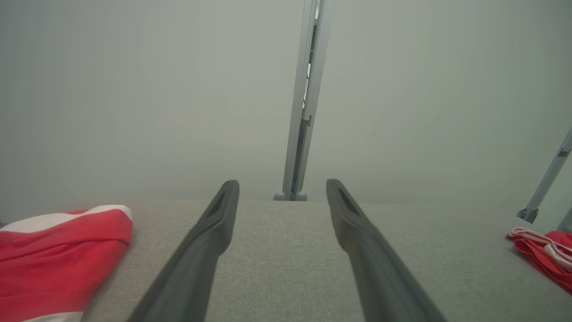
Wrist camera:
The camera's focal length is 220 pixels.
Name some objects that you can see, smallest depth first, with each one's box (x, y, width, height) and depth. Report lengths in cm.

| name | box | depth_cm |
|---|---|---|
| grey metal stand | [273, 0, 44, 201] | 57.9 |
| grey metal stand | [274, 0, 62, 201] | 58.8 |

